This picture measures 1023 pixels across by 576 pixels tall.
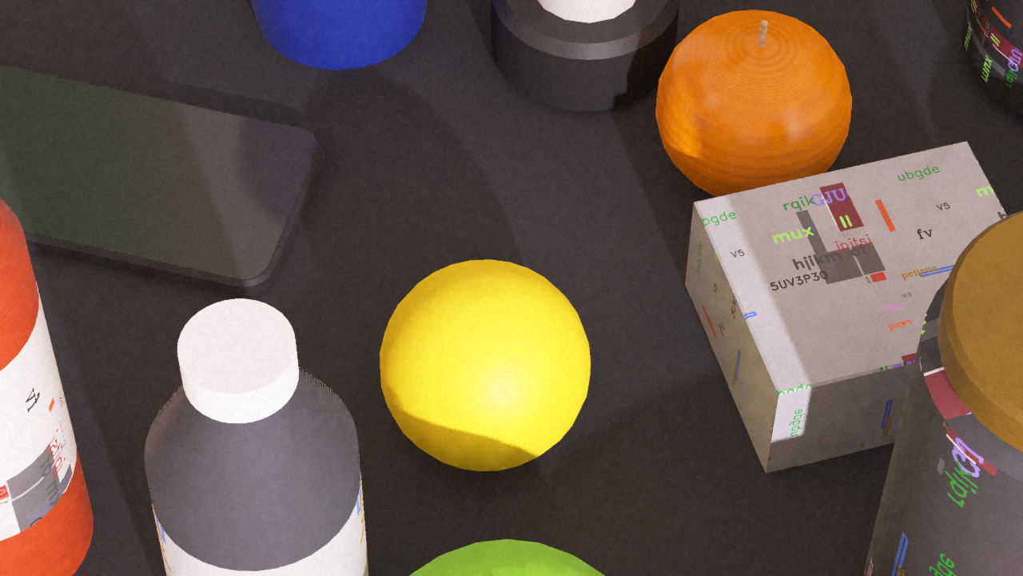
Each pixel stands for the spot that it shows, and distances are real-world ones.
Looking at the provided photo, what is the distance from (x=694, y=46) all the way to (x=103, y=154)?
21.1cm

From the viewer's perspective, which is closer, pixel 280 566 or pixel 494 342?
pixel 280 566

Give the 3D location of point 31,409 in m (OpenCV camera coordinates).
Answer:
(-0.136, 0.034, 0.671)

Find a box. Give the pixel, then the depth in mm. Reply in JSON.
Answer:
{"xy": [831, 294], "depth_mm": 753}

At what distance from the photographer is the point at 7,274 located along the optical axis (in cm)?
63.3

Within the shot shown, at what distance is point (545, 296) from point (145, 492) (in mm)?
145

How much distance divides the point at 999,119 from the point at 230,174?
0.910ft

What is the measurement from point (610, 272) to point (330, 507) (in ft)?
0.70

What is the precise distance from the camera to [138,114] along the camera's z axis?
848 mm

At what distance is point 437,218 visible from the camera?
83.0 cm

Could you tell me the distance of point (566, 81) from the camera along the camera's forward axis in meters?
0.84

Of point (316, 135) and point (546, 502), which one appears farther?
point (316, 135)

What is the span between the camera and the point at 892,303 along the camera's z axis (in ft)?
2.46

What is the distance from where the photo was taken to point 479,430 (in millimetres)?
723

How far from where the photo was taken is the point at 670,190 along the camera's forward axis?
83.9 centimetres

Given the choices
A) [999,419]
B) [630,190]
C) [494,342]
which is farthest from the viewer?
[630,190]

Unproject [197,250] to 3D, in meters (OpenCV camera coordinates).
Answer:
(-0.107, -0.013, 0.810)

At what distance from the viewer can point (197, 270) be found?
0.81 meters
